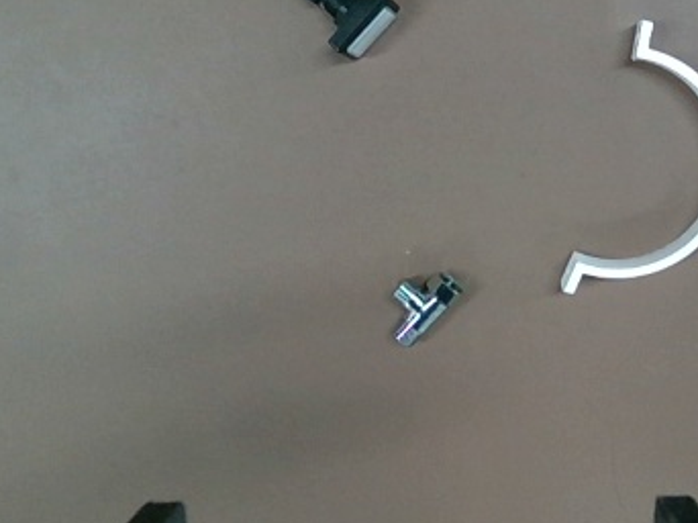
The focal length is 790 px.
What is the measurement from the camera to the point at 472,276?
0.571 m

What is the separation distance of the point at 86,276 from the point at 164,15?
7.98 inches

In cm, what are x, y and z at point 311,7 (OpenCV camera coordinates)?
(-2.6, -17.8, 55.5)

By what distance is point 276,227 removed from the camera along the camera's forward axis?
0.593 meters

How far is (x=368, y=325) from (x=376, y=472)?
0.380 ft

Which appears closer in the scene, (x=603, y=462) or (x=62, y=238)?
(x=603, y=462)

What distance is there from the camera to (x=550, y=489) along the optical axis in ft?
1.942

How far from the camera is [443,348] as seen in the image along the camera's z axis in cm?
58.6

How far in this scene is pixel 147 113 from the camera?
594 mm

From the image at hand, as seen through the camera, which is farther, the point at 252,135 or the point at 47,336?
the point at 47,336

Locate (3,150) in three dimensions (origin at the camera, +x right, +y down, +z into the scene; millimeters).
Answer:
(-250, -83, 622)

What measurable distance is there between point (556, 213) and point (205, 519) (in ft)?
1.188

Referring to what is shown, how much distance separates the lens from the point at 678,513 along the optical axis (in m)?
0.135

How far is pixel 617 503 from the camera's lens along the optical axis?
0.584 m

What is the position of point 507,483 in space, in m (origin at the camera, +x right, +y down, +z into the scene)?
(0.121, 0.168, 0.598)

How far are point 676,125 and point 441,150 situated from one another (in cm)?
16.6

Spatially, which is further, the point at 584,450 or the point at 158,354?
the point at 158,354

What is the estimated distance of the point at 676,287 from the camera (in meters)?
0.543

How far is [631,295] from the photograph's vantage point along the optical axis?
0.550m

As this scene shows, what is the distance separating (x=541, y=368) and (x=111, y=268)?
1.078ft

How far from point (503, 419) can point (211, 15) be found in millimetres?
361
